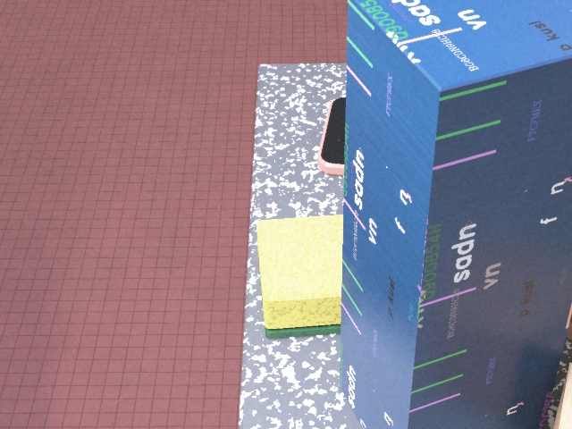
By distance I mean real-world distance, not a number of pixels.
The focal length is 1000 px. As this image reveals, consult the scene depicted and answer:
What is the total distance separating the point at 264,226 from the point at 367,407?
12.2 cm

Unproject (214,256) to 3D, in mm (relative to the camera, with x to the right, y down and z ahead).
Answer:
(-106, 63, 1495)

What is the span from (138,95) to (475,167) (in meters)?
1.545

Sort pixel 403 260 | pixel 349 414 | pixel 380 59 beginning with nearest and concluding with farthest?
pixel 380 59 < pixel 403 260 < pixel 349 414

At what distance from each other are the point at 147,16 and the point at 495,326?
1.746m

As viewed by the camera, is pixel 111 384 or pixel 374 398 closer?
pixel 374 398

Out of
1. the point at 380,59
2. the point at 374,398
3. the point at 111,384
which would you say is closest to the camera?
the point at 380,59

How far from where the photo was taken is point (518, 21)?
327 millimetres

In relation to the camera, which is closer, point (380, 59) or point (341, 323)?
point (380, 59)

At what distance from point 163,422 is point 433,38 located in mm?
1020

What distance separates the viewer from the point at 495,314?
1.248 ft

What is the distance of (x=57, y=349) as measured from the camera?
1363mm

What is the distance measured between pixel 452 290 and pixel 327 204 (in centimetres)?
23.0

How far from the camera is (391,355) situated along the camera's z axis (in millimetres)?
402

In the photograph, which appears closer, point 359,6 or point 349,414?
point 359,6

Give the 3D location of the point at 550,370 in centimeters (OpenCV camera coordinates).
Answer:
(11.1, 6.6, 42.1)

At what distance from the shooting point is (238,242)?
1518mm

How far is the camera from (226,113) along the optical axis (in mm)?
1774

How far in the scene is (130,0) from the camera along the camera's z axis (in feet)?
6.845

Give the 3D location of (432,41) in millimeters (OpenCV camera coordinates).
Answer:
(46, -55, 319)

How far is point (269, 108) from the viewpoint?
660 mm

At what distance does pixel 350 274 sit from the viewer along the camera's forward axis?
0.422 metres

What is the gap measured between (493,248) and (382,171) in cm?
4.8
